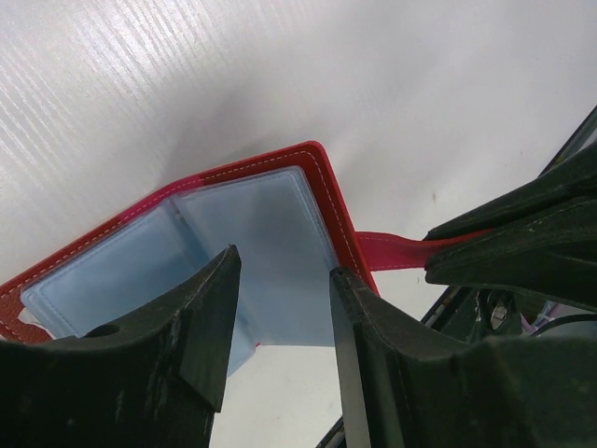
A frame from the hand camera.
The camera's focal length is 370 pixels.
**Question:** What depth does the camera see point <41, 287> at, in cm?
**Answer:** 13.8 centimetres or so.

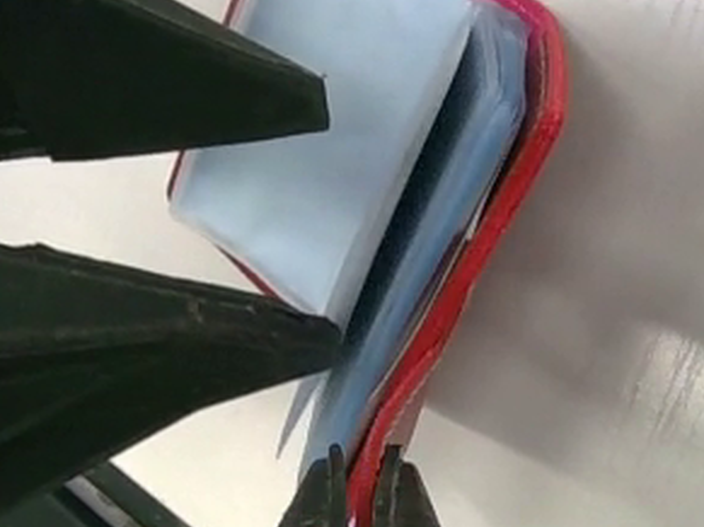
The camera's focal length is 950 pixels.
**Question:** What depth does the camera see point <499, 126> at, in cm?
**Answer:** 15.8 centimetres or so.

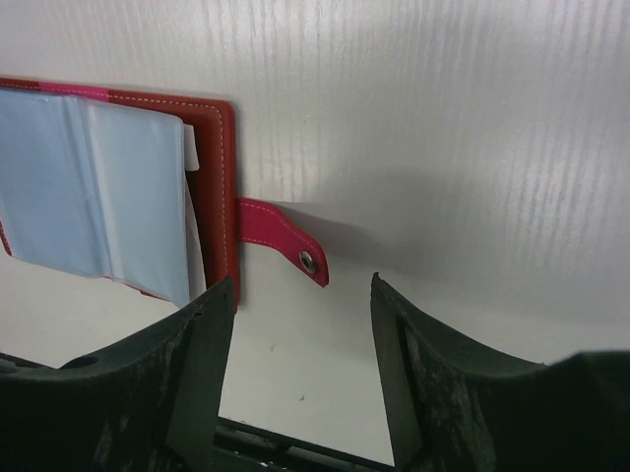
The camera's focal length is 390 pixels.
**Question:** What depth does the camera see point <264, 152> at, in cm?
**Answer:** 15.8 centimetres or so.

